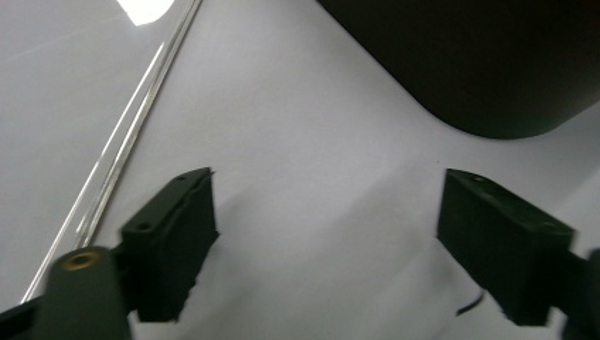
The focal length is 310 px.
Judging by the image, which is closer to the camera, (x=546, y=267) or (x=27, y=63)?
(x=546, y=267)

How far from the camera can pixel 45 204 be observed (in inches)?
4.37

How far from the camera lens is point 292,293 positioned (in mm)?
102

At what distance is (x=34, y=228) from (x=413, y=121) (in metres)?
0.15

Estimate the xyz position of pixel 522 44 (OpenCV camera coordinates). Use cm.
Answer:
(6.5, -3.6, 8.8)

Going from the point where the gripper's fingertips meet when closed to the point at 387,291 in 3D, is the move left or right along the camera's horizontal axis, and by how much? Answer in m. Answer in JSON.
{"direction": "right", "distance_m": 0.019}

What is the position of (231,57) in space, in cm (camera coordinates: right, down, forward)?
(-3.1, -5.2, 14.1)

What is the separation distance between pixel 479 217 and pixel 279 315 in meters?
0.07

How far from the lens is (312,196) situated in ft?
0.38

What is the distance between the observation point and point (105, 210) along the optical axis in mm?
111

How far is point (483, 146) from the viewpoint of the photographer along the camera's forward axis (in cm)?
12.7

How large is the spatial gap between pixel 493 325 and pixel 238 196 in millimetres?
98

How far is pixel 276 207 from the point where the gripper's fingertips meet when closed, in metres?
0.02

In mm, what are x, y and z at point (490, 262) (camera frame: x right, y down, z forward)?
(46, 22, 73)

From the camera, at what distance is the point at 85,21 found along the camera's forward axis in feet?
0.48

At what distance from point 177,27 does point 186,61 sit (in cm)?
2.2

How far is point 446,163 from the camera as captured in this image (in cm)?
12.4

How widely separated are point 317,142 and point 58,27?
135mm

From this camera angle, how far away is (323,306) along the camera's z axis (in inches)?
3.99

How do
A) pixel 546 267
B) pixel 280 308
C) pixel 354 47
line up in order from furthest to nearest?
1. pixel 354 47
2. pixel 280 308
3. pixel 546 267

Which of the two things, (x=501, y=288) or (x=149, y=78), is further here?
(x=149, y=78)

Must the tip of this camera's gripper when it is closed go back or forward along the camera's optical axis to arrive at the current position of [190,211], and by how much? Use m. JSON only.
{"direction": "back", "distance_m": 0.038}

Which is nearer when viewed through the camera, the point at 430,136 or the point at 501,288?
the point at 501,288

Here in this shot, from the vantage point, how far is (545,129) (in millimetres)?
121

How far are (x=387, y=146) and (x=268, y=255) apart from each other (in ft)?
0.21

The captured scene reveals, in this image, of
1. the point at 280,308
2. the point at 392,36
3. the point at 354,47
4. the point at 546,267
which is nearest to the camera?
the point at 546,267

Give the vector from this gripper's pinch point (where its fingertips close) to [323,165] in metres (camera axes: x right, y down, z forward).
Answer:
(-0.001, -0.008, 0.009)
